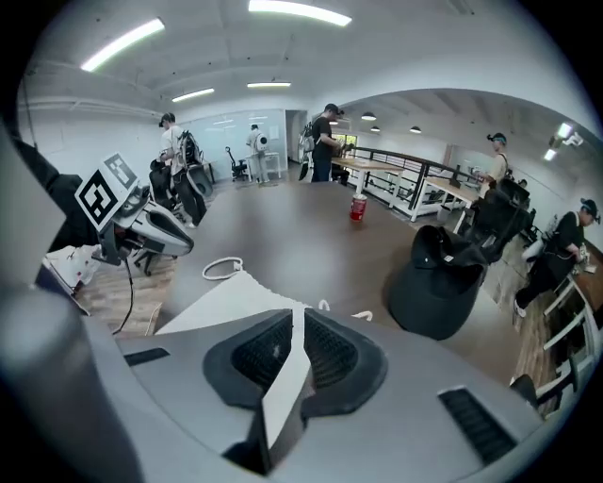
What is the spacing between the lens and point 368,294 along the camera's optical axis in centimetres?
25.8

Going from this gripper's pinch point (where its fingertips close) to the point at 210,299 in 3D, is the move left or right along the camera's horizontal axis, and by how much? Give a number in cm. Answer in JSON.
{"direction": "left", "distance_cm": 16.6}

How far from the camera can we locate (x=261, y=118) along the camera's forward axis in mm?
3848

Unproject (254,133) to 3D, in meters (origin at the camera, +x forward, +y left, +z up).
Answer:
(3.257, 1.238, 2.871)

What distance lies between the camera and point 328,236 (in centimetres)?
42.1

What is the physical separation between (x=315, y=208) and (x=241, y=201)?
37.2 cm

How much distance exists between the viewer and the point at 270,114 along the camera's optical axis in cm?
385.4

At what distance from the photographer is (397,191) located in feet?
7.132

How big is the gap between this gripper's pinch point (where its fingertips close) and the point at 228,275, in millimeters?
247

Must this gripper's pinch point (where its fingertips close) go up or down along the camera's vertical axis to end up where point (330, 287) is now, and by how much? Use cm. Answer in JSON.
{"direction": "down", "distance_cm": 4.6}

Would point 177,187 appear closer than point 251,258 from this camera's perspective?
No

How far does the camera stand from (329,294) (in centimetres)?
26.3

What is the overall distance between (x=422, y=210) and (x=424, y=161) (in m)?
0.894

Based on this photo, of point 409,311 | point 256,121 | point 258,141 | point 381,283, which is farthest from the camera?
point 256,121

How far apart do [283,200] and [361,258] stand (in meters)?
0.461

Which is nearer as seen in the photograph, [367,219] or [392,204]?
[367,219]

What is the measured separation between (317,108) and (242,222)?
214.24 inches

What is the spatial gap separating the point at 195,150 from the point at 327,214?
6.664 ft

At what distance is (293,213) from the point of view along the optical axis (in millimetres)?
545

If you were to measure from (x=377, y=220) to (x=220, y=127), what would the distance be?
561.9 cm

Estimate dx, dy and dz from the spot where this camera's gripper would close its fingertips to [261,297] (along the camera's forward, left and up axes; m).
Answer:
(0.134, 0.063, -0.053)

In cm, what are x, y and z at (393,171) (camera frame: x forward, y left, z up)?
(188.1, -146.6, 106.5)

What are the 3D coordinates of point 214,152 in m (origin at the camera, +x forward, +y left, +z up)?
(3.993, 2.946, 2.965)

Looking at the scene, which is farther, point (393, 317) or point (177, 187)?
point (177, 187)

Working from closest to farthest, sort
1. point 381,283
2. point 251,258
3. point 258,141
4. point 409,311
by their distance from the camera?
point 409,311 < point 381,283 < point 251,258 < point 258,141

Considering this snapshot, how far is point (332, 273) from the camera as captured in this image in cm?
30.7

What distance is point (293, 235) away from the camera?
1.395ft
